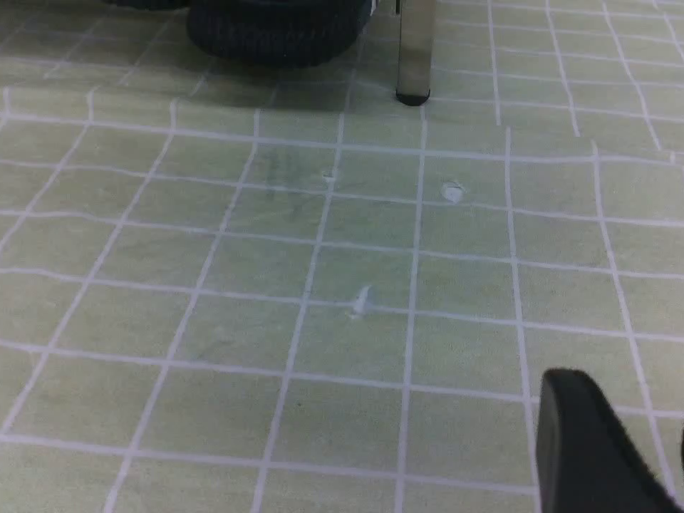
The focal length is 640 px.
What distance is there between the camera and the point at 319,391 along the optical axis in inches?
10.07

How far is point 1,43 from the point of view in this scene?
18.19 inches

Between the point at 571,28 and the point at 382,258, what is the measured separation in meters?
0.29

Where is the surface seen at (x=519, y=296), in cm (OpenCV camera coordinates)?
(8.1, 1.8, 29.0)

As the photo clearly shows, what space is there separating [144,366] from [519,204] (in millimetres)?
198

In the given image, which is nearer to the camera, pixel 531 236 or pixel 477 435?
pixel 477 435

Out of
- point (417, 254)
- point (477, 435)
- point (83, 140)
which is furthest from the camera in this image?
point (83, 140)

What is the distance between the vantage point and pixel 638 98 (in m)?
0.41

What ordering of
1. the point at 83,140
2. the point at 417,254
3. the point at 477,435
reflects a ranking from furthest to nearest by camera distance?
the point at 83,140, the point at 417,254, the point at 477,435

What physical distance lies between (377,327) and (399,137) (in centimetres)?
14.1

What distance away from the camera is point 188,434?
0.24m

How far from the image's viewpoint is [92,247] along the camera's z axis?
0.31m

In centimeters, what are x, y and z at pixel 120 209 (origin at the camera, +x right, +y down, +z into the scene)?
(-11.1, -2.4, 33.4)

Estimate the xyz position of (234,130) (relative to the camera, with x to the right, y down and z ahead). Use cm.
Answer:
(-6.2, -7.3, 38.1)

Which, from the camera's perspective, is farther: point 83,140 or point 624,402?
point 83,140

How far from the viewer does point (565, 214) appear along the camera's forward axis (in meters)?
0.33

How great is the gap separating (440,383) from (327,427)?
0.05 meters

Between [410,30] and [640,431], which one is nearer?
[640,431]

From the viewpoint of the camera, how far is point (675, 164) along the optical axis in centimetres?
35.2

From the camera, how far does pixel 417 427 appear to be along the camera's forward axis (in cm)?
24.3

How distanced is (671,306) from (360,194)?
0.16 meters

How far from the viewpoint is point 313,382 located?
259 millimetres

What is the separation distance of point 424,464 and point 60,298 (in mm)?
173
